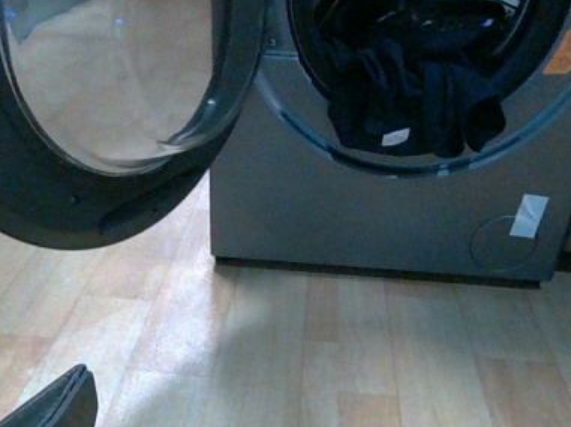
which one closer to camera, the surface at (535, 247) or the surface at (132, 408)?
surface at (132, 408)

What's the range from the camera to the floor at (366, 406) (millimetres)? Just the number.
810

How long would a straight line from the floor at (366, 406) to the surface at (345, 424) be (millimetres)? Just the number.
47

